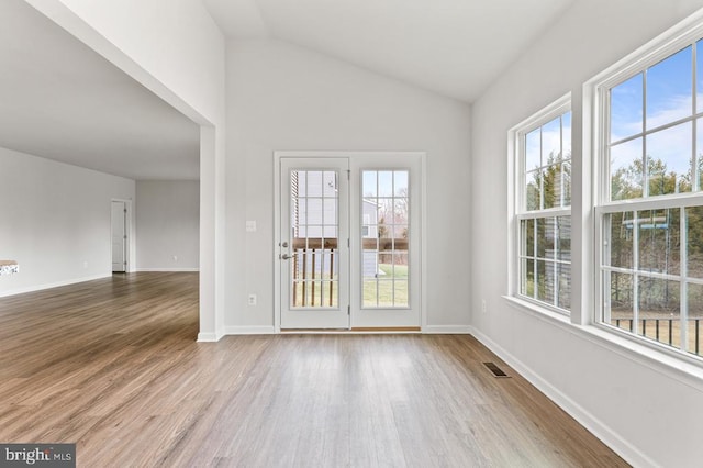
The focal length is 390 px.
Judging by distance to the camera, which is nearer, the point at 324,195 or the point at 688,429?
the point at 688,429

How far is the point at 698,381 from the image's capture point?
1.62 metres

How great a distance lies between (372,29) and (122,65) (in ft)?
6.99

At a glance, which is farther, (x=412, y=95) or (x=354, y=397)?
(x=412, y=95)

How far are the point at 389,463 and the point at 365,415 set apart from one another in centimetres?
52

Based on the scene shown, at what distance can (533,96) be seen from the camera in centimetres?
308

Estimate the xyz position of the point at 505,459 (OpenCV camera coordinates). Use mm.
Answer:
(789, 1155, 2002)

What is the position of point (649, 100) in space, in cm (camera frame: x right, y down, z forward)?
(154, -69, 202)

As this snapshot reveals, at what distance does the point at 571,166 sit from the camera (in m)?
2.59

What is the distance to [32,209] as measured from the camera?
7.58m

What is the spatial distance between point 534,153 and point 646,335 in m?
1.71

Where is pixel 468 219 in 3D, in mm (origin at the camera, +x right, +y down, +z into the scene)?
(1340, -170, 4484)

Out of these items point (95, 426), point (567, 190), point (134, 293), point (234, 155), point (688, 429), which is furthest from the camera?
point (134, 293)

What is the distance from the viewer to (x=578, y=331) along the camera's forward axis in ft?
7.98

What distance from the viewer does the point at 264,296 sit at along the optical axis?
443cm

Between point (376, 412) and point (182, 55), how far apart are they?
124 inches

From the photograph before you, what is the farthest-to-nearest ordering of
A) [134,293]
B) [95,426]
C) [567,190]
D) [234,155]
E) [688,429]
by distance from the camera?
[134,293] → [234,155] → [567,190] → [95,426] → [688,429]

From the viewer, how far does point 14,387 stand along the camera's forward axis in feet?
9.68

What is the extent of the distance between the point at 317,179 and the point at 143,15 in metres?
2.32

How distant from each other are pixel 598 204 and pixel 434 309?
2414mm

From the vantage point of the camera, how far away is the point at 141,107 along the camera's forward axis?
185 inches

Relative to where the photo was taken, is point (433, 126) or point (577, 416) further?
point (433, 126)

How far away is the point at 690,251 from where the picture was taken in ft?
5.86
